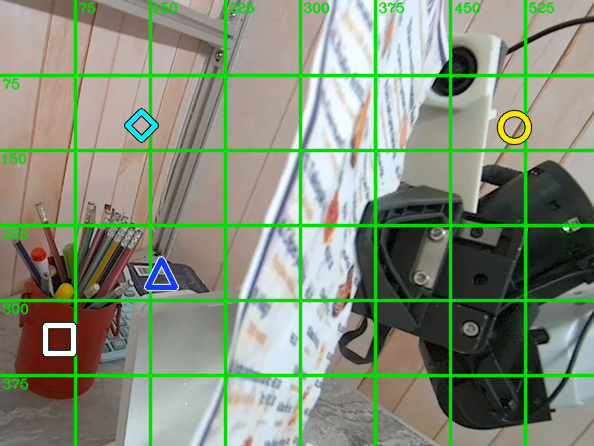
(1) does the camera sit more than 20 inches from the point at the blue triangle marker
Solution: Yes.
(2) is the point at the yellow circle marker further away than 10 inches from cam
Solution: Yes.
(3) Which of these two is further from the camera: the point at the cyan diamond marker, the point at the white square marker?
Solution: The point at the cyan diamond marker.
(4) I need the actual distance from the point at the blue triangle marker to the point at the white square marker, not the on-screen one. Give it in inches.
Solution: Approximately 13.0 inches.
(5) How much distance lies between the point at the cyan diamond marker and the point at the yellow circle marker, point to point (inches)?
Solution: Approximately 20.8 inches.
